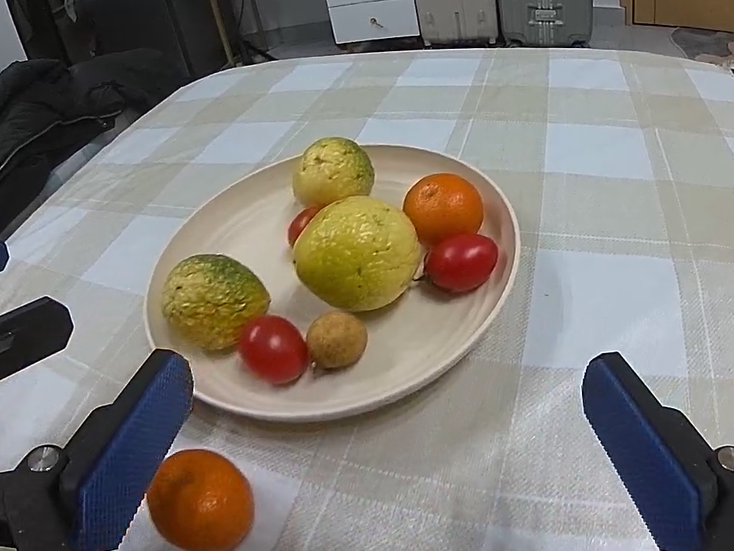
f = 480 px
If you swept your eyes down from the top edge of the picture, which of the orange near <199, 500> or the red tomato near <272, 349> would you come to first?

the red tomato

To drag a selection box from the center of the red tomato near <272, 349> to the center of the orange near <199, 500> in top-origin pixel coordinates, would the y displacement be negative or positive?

positive

